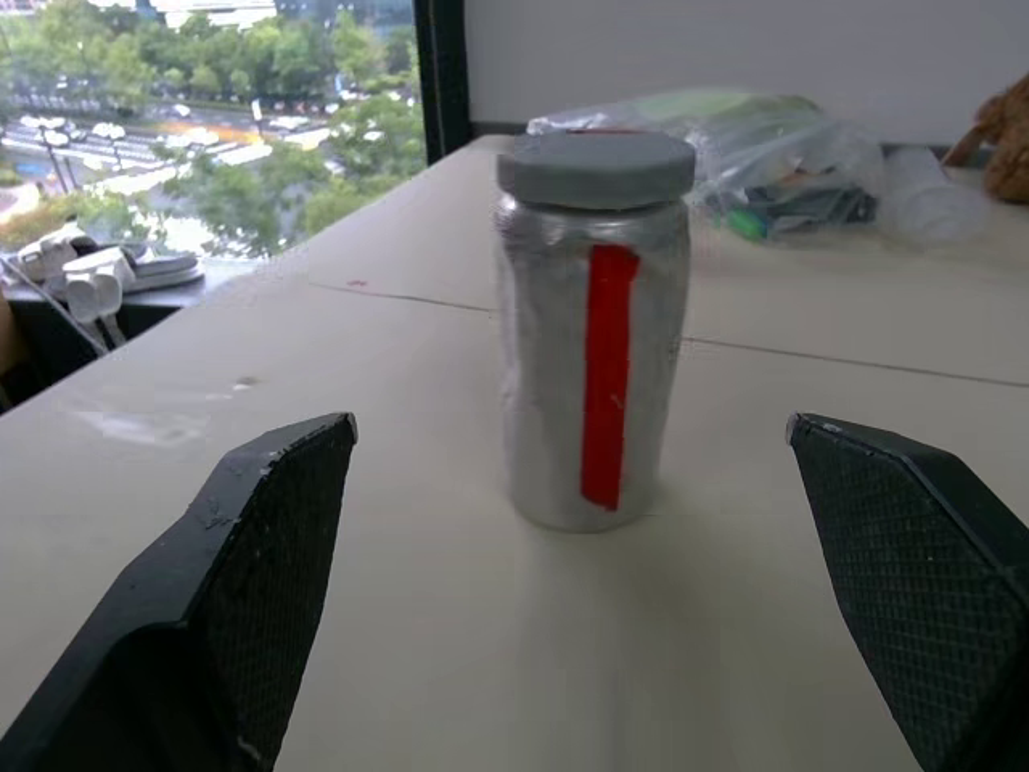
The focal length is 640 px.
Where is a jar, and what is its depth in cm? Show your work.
Position in the image: (594, 330)
Edge pixels: (502, 328), (679, 335)
Size in pixels = √((679 − 502)² + (335 − 328)²) = 177 px
Real size ≈ 4.7 cm
Distance from the camera = focal length × real size / size in pixels = 640 × 4.7 / 177 = 17.0 cm
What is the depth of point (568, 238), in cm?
14.9
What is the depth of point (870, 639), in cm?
8.0
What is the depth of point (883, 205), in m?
0.408
